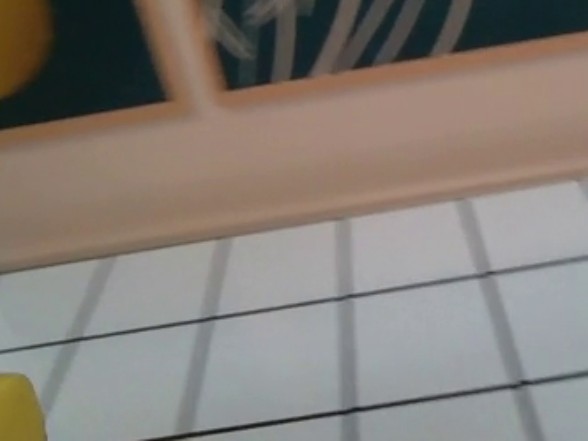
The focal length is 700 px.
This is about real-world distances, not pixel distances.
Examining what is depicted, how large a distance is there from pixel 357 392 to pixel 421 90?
0.252 m

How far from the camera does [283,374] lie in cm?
45.4

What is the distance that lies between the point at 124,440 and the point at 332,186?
26.6cm

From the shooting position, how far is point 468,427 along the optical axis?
1.269 ft

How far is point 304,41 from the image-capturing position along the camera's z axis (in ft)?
1.766

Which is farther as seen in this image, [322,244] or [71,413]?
[322,244]

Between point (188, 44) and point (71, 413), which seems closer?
point (71, 413)

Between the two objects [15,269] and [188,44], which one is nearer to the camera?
[188,44]

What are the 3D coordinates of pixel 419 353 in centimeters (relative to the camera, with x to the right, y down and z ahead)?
(7.9, 8.3, 44.0)

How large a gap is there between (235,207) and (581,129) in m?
0.306

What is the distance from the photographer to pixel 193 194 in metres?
0.622

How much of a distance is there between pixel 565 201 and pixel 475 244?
0.280 feet

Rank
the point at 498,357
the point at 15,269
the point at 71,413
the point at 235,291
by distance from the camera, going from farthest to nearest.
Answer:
the point at 15,269 > the point at 235,291 > the point at 71,413 > the point at 498,357

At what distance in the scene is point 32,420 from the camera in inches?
4.08

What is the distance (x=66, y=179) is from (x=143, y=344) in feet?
0.616

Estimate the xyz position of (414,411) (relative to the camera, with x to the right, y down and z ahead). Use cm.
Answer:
(6.9, 10.9, 40.5)

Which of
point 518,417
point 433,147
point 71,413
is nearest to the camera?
point 518,417

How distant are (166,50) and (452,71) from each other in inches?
8.91

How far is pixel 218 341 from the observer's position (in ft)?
1.626

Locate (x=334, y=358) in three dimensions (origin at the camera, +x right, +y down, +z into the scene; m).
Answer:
(0.027, 0.087, 0.454)

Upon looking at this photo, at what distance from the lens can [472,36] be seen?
526mm

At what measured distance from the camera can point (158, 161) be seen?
0.605 meters

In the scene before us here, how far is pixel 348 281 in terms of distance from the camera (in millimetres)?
513
